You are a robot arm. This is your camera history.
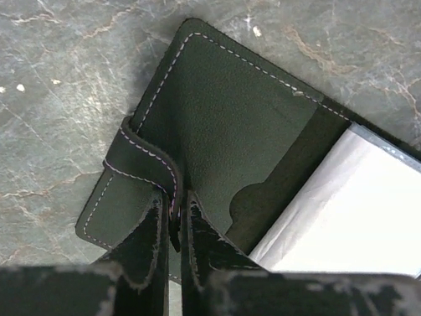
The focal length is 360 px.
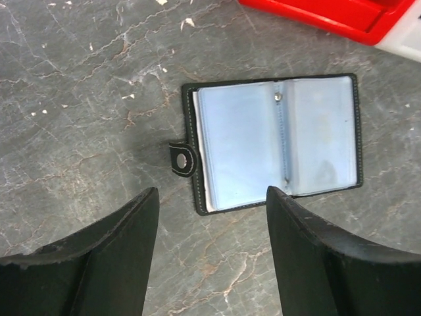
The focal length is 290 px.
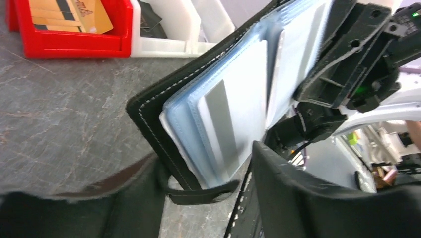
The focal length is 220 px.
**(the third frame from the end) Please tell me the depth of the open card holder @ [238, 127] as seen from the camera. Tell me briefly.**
The open card holder @ [238, 127] sits about 14.4 cm away.

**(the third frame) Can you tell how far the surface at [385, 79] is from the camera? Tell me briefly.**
The depth is 30.3 cm.

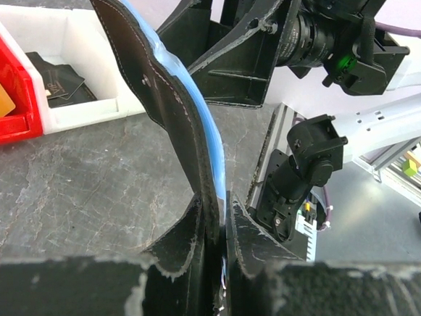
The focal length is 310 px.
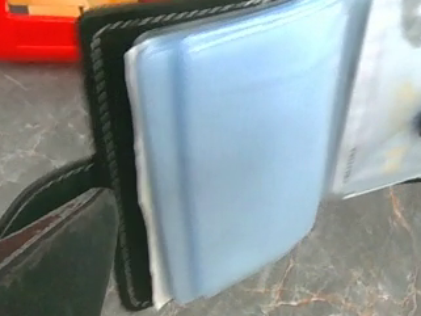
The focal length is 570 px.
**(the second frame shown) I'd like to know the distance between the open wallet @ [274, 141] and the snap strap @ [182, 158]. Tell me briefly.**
My estimate is 8.5 cm.

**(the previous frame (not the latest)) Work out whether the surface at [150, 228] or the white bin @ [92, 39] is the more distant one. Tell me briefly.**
Looks like the white bin @ [92, 39].

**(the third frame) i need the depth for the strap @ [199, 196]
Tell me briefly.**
About 11.5 cm.

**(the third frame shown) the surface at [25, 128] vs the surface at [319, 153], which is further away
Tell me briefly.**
The surface at [319, 153] is more distant.

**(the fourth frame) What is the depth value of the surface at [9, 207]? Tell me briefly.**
That's 33.4 cm.

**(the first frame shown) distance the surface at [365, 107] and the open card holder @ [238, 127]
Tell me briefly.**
Around 5.1 cm.

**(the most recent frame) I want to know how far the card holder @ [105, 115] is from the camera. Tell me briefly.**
Approximately 14.1 cm.

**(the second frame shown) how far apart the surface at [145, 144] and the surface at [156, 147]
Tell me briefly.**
I'd say 0.9 cm.

